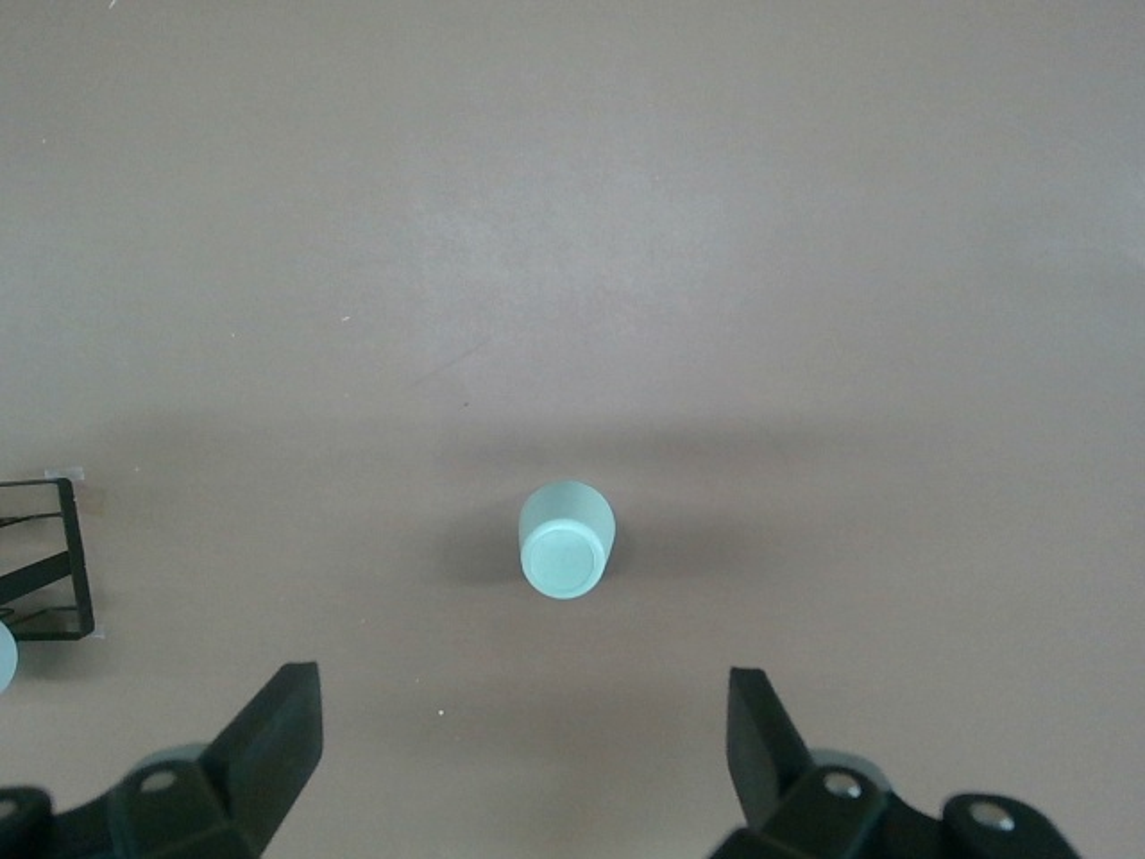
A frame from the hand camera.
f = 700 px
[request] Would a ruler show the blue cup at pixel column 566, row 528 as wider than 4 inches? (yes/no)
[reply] No.
